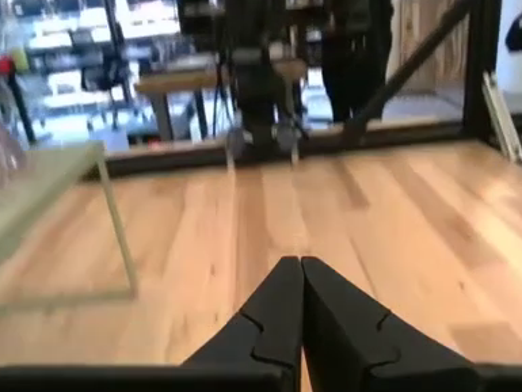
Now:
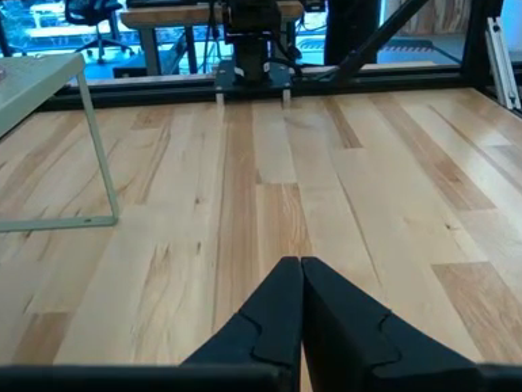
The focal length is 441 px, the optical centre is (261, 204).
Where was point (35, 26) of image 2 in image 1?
[53, 94]
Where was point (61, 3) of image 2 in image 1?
[77, 73]
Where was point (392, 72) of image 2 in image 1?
[396, 129]
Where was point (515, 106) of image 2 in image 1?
[519, 158]
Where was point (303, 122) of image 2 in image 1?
[312, 184]
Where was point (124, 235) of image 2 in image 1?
[143, 308]
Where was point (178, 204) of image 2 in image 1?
[195, 273]
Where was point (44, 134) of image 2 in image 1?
[63, 209]
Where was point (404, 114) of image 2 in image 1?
[411, 171]
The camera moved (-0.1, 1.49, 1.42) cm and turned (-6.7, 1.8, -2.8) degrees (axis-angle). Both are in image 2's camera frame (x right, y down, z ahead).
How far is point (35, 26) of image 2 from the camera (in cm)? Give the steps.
Same point in image 1: (53, 94)
Lens distortion: small
With the camera's turn undone = (53, 94) rotated by (6.7, -1.8, 2.8) degrees = (35, 24)
Disparity in y = 24 - 26 = -2 px, too small to triangulate
Depth by eye ≈ 447.7 cm
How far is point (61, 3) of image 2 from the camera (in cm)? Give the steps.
Same point in image 1: (77, 73)
Lens distortion: small
With the camera's turn undone = (77, 73) rotated by (6.7, -1.8, 2.8) degrees = (60, 2)
Disparity in x = 60 - 61 = -1 px, too small to triangulate
Depth by eye ≈ 443.1 cm
